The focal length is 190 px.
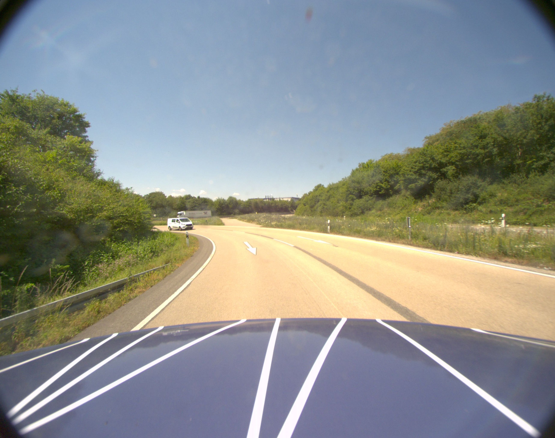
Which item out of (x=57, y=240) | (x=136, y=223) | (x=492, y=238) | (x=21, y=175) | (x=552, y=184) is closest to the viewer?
(x=21, y=175)

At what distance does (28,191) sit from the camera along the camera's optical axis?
20.0 ft

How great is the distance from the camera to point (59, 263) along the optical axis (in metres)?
6.28

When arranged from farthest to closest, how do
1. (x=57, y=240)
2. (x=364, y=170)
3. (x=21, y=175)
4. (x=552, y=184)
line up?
(x=364, y=170) → (x=552, y=184) → (x=57, y=240) → (x=21, y=175)

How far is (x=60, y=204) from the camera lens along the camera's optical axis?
740 cm

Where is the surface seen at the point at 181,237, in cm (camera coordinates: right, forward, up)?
(-1022, 2050, -176)

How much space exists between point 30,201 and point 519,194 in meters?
33.4

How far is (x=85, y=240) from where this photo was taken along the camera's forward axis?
7.98 metres

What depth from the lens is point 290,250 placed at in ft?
30.6

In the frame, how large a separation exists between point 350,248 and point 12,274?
35.7ft

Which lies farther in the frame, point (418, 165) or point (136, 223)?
point (418, 165)

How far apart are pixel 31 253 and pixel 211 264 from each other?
5.33 meters

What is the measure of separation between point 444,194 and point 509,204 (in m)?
8.82

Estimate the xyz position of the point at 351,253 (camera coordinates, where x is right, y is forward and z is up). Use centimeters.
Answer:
(296, 791, -132)

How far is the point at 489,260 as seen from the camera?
18.6ft

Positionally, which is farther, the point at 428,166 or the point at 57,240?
the point at 428,166

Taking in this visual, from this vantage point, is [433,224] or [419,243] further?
[433,224]

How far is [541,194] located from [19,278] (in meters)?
32.3

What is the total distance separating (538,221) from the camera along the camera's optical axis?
15505mm

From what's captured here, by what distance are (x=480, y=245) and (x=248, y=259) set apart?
28.5 feet

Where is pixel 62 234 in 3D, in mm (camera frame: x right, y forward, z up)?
(-7764, 6991, -470)

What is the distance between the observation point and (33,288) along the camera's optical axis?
480 cm

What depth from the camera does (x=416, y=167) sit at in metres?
30.4
